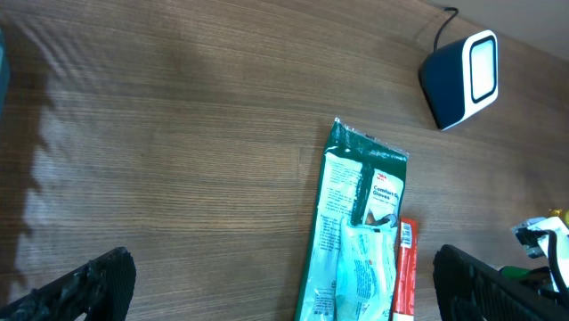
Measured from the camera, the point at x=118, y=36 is 28.9 centimeters away.
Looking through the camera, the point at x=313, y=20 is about 39.2 centimeters away.
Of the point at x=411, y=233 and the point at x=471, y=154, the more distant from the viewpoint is the point at x=471, y=154.
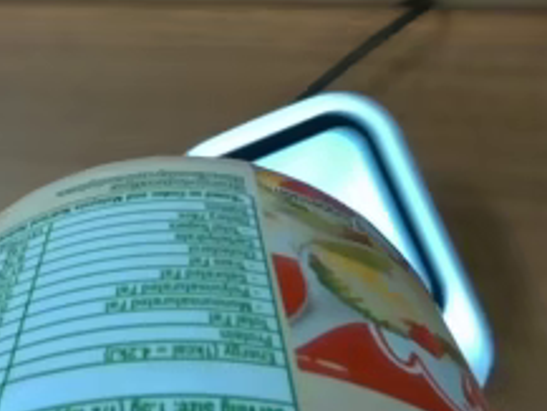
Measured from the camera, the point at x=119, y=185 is 9.0 centimeters away.
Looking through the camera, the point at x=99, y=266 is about 7.6 centimeters away.
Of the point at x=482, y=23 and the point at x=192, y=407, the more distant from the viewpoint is the point at x=482, y=23.
